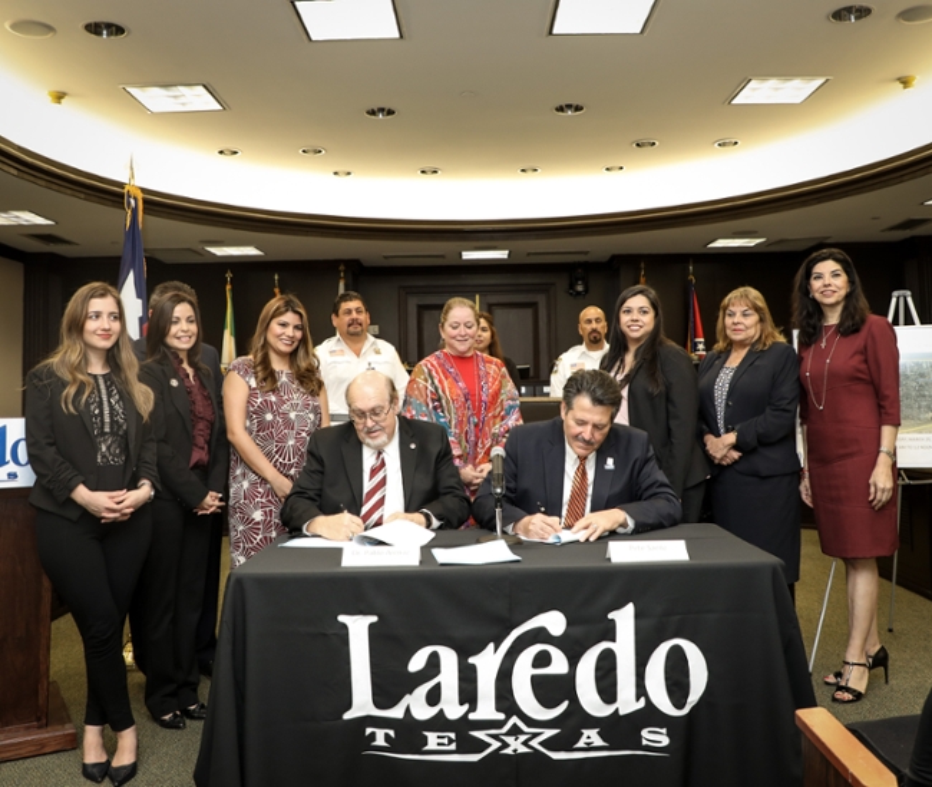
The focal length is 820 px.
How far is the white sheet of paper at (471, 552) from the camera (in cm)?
213.7
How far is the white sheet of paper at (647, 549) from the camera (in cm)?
210.7
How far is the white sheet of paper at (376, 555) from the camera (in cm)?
211.9
